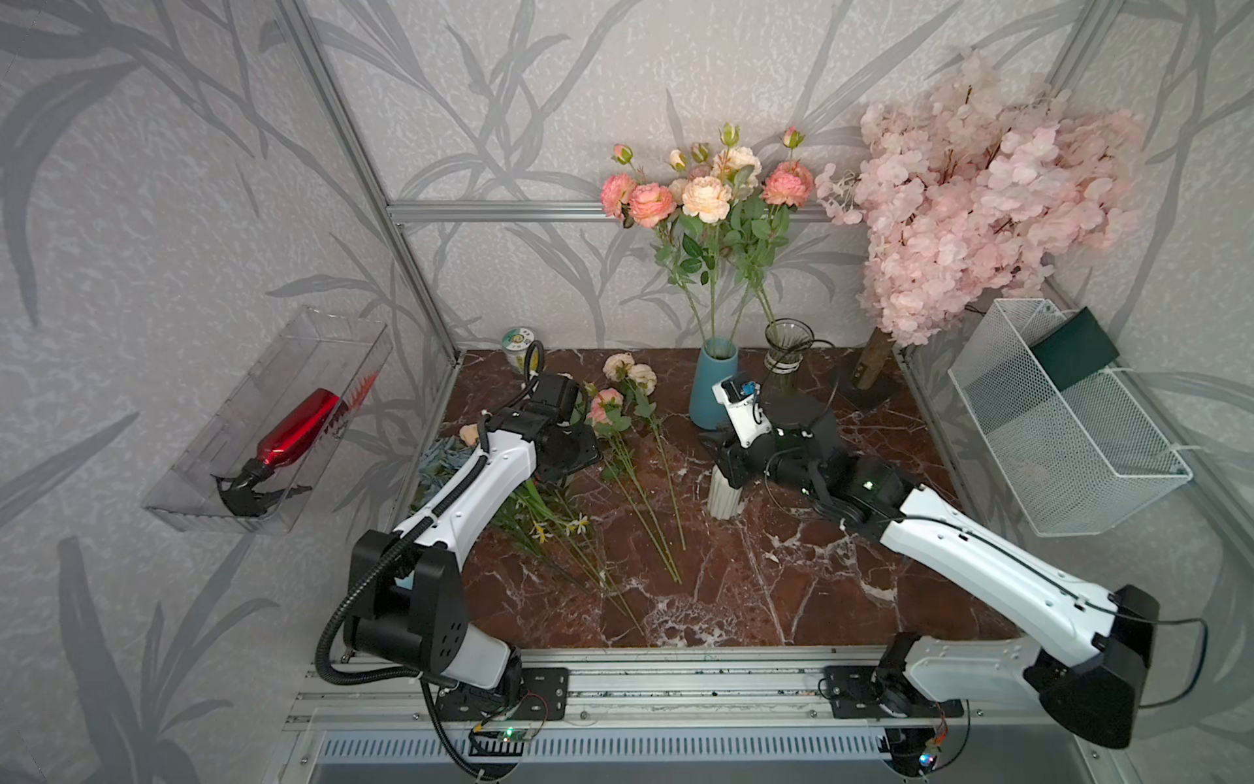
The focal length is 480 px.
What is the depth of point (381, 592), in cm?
46.8
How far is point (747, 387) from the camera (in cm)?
59.9
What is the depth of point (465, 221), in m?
0.993
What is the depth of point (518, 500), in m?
0.865
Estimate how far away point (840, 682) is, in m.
0.758
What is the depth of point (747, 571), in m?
0.877
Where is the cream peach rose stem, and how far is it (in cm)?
(757, 244), 85.7 cm
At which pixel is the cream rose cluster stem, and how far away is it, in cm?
(713, 200), 71.6 cm
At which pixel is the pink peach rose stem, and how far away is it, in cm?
(626, 196), 80.0 cm
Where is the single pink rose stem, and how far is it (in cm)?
(788, 185), 78.8 cm
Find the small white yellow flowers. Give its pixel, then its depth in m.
(537, 533), 0.854 m
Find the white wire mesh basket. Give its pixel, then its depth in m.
(1051, 408), 0.677 m
